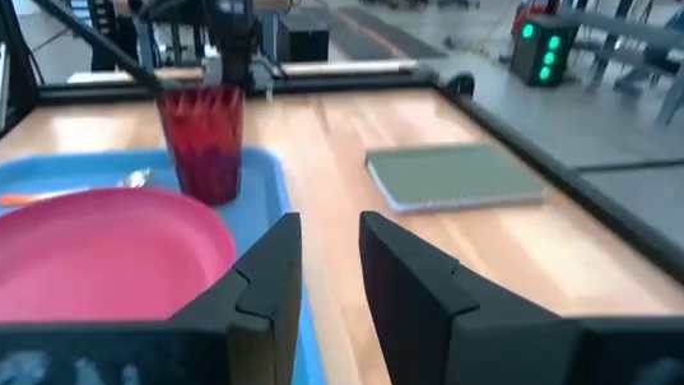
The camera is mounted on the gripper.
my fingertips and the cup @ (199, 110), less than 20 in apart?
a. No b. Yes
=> b
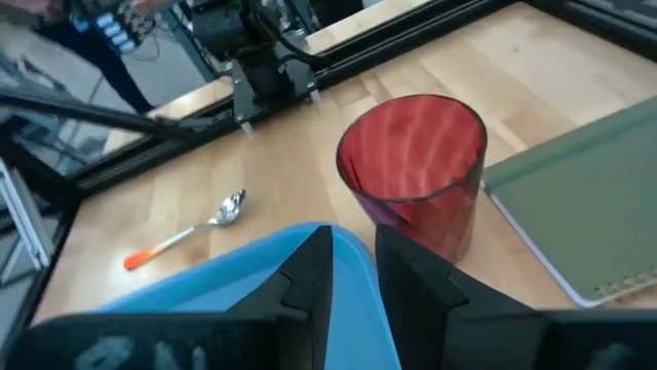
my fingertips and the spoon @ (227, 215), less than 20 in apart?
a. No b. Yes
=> b
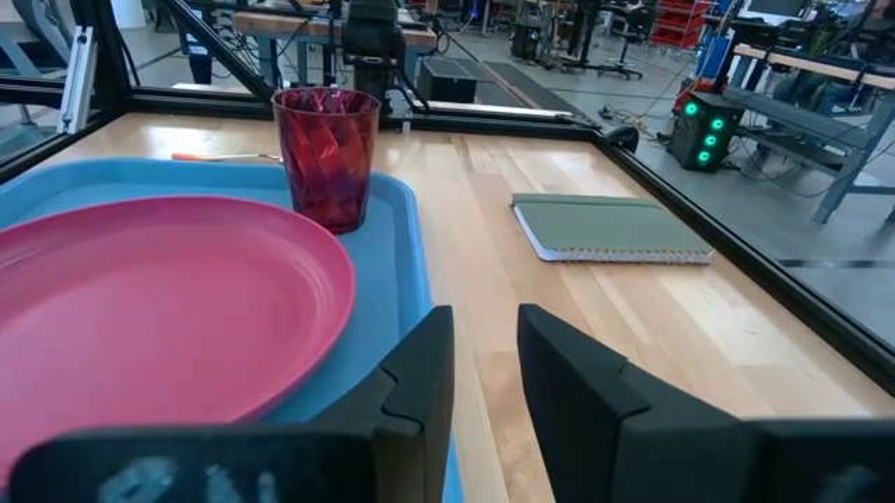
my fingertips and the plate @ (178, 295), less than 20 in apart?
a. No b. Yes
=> b
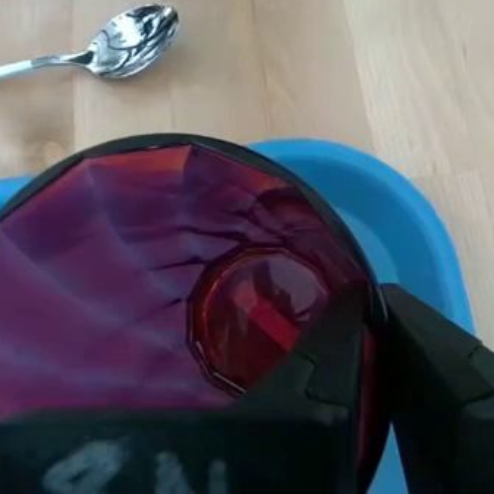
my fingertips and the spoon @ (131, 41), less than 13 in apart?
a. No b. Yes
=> b
